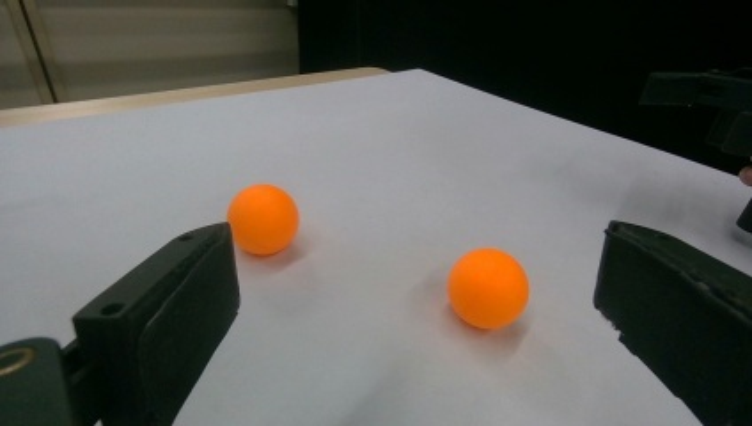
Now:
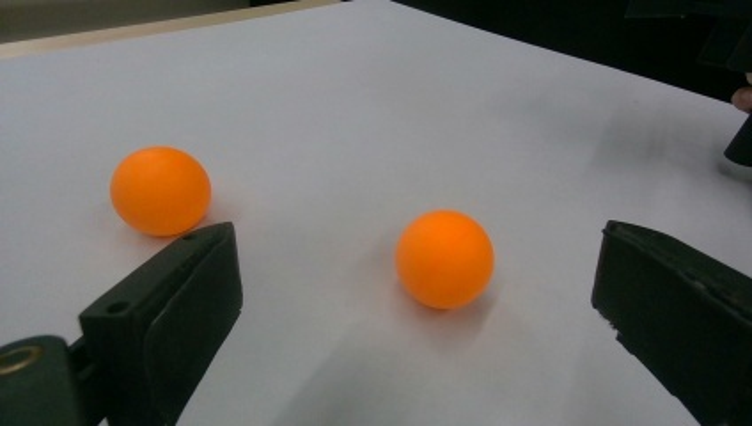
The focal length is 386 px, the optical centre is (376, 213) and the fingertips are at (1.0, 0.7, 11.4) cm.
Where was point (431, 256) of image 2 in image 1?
[479, 282]
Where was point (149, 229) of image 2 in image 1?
[250, 249]
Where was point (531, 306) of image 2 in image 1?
[559, 334]
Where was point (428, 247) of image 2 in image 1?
[476, 275]
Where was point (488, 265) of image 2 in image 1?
[524, 294]
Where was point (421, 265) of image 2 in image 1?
[468, 290]
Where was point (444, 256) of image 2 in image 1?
[489, 283]
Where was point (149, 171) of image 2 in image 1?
[256, 203]
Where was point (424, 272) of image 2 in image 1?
[471, 296]
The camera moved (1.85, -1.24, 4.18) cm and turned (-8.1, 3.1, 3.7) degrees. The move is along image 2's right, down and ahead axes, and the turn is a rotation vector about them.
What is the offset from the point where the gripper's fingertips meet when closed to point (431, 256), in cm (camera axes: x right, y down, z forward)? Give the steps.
In image 1: (479, 282)
Lens distortion: small
With the camera's turn undone = (479, 282) rotated by (8.1, -3.1, -3.7) degrees = (458, 220)
Shift in y = 220 - 256 = -36 px
Pixels from centre = 220 - 213 = 7 px
Depth = (focal length · move down - pixels from centre · move ahead) / shift = (386 · (-1.24) - 7 · 4.18) / (-36) = (-478.64 - 29.26) / (-36) = -507.9 / (-36) = 14.1 cm
Right of the camera = (x - centre x) · depth / focal length = (431 - 376) · 14.1 / 386 = 2.0 cm
Down from the camera = (y - centre y) · depth / focal length = (256 - 213) · 14.1 / 386 = 1.6 cm
From the fingertips = (right, down, depth) - fingertips = (2.0, 1.6, 14.1) - (1.0, 0.7, 11.4) = (1.0, 0.9, 2.7) cm
Would closing now pinch that exact spot? no
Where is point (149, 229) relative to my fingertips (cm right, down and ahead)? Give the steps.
In image 1: (250, 249)
Lens distortion: small
With the camera's turn undone = (250, 249) rotated by (8.1, -3.1, -3.7) degrees = (228, 203)
Shift in x = 228 - 149 = 79 px
Pixels from centre = 228 - 376 = -148 px
Depth = (focal length · move right - pixels from centre · move ahead) / shift = (386 · 1.85 - (-148) · 4.18) / 79 = (714.1 - (-618.64)) / 79 = 1332.74 / 79 = 16.9 cm
Right of the camera = (x - centre x) · depth / focal length = (149 - 376) · 16.9 / 386 = -9.9 cm
Down from the camera = (y - centre y) · depth / focal length = (229 - 213) · 16.9 / 386 = 0.7 cm
From the fingertips = (right, down, depth) - fingertips = (-9.9, 0.7, 16.9) - (1.0, 0.7, 11.4) = (-10.9, 0.0, 5.5) cm
Would closing now pinch that exact spot? no
